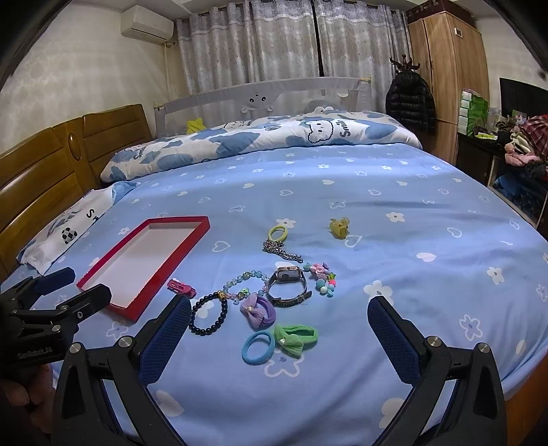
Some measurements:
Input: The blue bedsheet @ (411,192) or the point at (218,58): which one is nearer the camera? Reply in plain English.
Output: Measured from the camera, the closer of the blue bedsheet @ (411,192) and the point at (218,58) is the blue bedsheet @ (411,192).
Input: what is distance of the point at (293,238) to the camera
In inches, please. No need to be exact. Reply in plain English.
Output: Along the camera's viewing axis, the point at (293,238) is 16 in out.
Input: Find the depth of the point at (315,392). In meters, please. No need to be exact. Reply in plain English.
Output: The point at (315,392) sits 0.16 m from the camera.
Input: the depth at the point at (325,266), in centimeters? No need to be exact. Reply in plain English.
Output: The point at (325,266) is at a depth of 32 cm.
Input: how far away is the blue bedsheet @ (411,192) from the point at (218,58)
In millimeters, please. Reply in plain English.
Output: The estimated distance from the blue bedsheet @ (411,192) to the point at (218,58) is 2412 mm.
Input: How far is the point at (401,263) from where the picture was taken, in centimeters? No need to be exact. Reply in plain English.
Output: Relative to the camera, the point at (401,263) sits at a depth of 29 cm.
